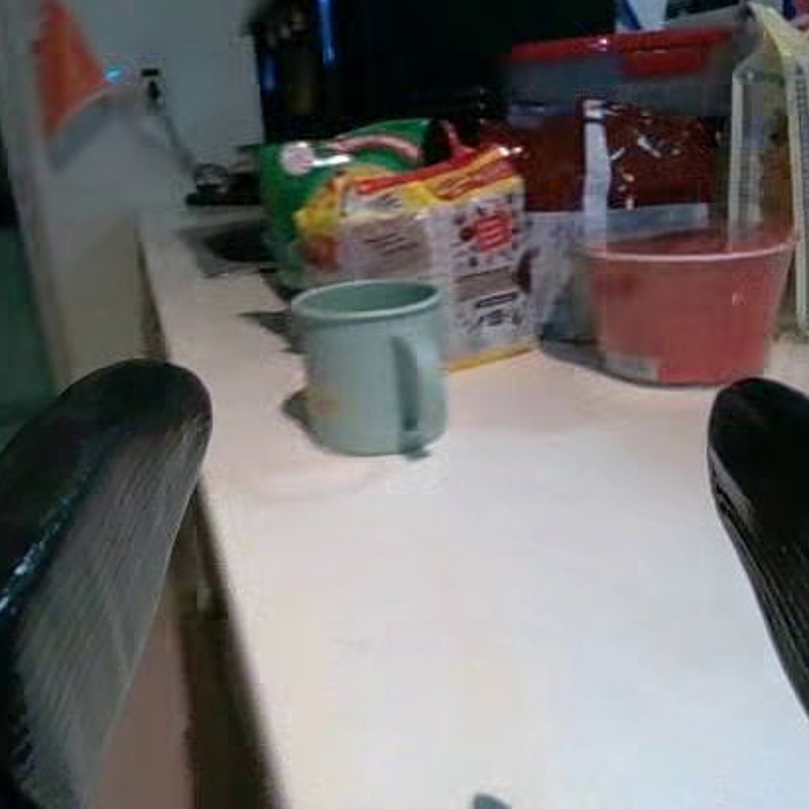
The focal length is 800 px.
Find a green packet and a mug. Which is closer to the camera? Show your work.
Green packet: at (296, 168), depth ≈ 57.9 cm
Mug: at (371, 335), depth ≈ 40.3 cm
Comparison: 40.3 < 57.9
Closer: mug
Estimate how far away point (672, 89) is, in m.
0.61
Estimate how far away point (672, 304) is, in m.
0.46
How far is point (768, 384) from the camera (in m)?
0.09
